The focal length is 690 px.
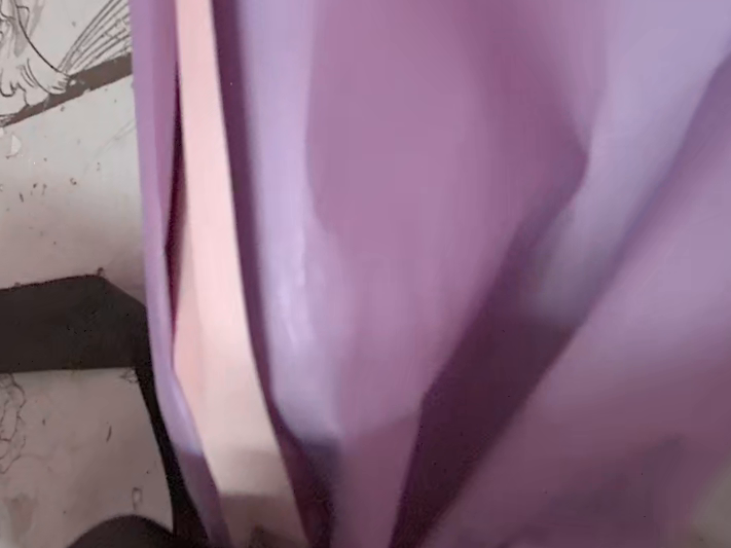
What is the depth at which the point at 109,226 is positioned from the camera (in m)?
0.181

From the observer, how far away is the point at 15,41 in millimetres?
209

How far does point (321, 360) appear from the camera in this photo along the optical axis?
0.276ft

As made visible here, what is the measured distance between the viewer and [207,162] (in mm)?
82

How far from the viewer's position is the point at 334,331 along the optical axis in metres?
0.084

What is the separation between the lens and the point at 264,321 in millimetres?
85

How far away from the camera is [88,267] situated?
183 mm

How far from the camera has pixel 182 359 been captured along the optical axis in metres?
0.090

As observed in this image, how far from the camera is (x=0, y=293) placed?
0.641 feet
